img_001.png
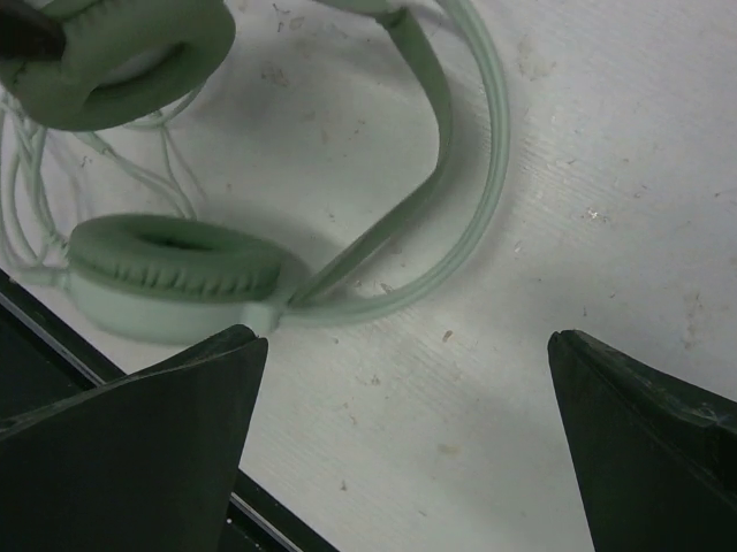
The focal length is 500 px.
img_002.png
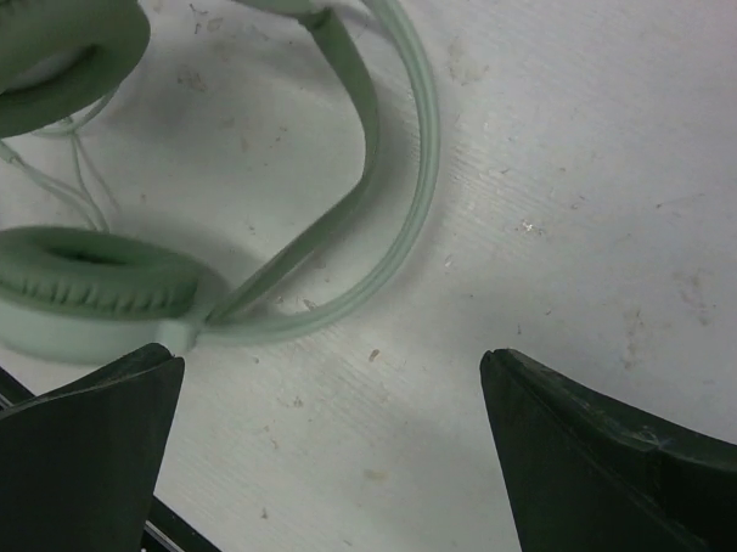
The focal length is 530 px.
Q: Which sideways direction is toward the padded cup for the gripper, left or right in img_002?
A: left
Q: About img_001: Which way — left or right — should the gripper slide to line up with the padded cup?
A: left
